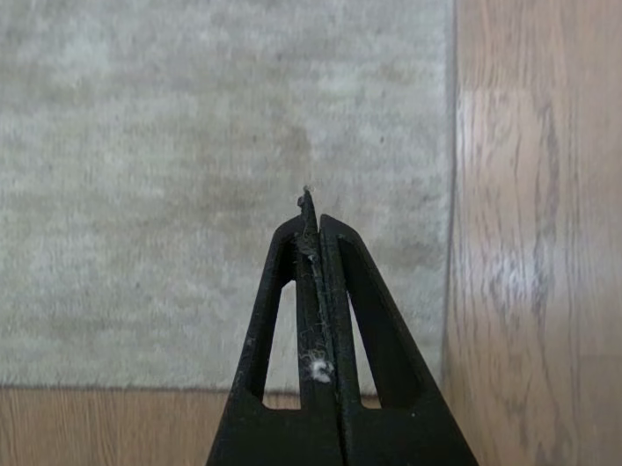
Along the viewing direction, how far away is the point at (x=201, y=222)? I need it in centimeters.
61.9 centimeters
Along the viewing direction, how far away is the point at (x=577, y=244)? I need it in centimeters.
65.6 centimeters
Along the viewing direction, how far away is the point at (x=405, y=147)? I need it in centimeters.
64.0 centimeters
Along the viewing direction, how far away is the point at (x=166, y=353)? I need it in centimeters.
60.3 centimeters
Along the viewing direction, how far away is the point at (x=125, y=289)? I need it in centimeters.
60.6 centimeters
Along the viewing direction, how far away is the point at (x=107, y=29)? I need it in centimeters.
63.0 centimeters
